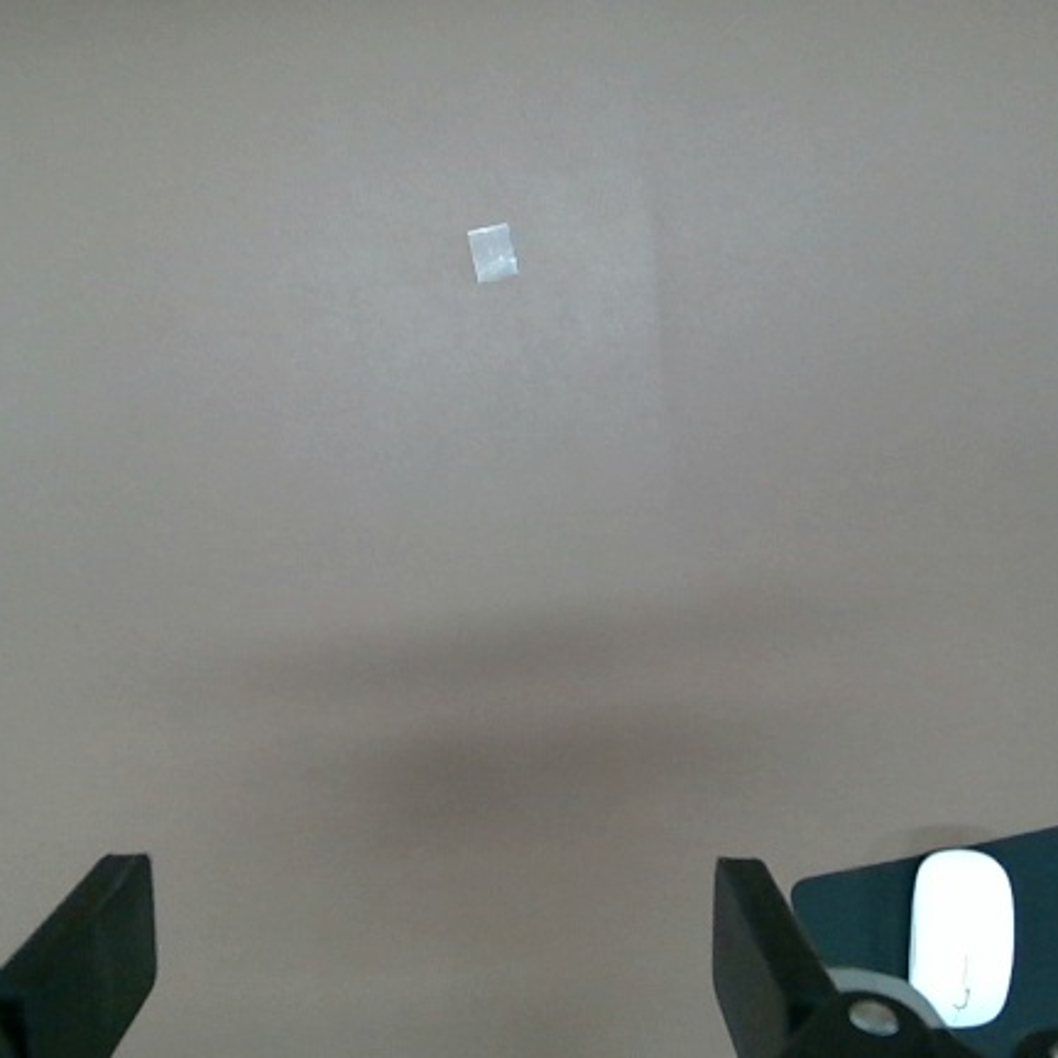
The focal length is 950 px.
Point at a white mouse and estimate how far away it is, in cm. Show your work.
Pixel: (963, 902)
Endpoints: (912, 939), (1012, 939)
Span in the image = 1012 - 912 = 100 px
Physical span: about 5.8 cm
Distance = focal length * physical span / span in the image = 950 * 5.8 / 100 = 55.1 cm
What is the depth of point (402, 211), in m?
0.546
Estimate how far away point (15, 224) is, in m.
0.555
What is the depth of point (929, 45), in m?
0.525
